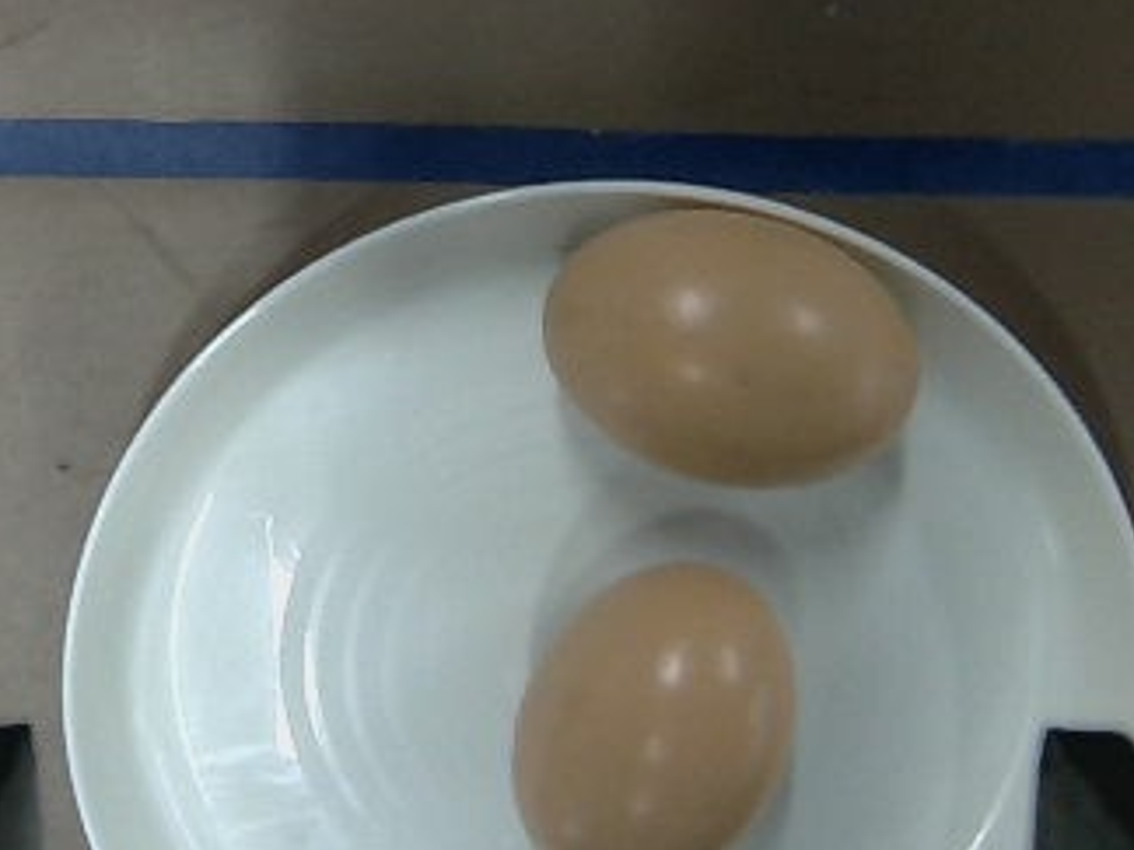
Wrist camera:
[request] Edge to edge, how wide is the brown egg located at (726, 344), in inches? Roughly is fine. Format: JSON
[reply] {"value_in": 2}
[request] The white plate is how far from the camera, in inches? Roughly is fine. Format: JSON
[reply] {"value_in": 11}
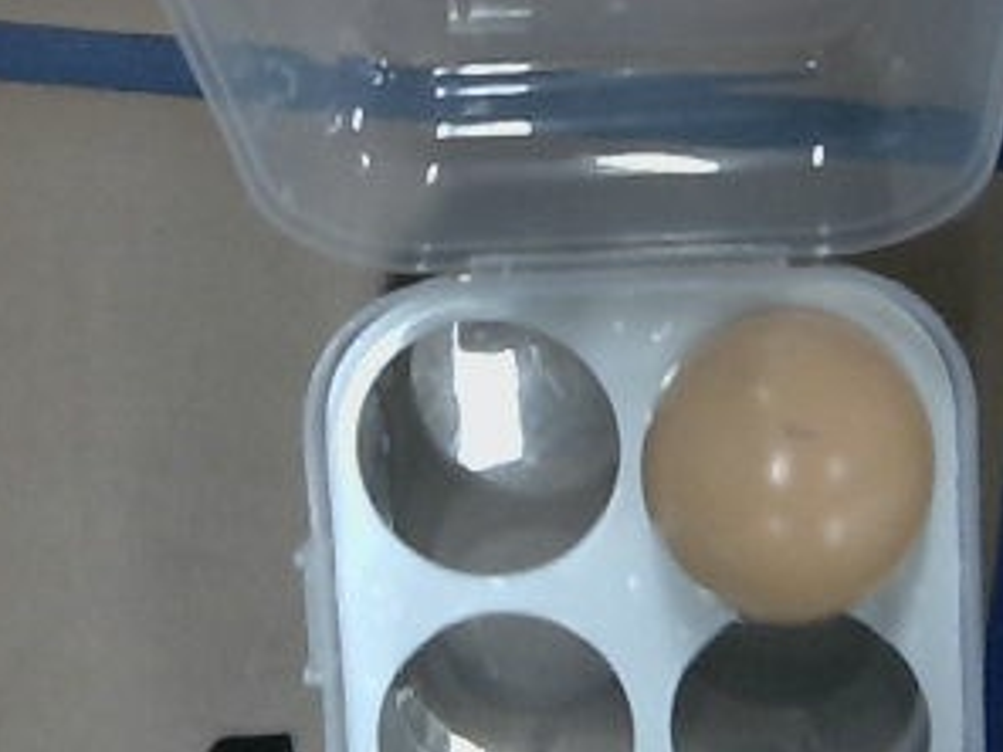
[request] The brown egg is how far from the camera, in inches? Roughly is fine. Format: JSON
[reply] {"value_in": 8}
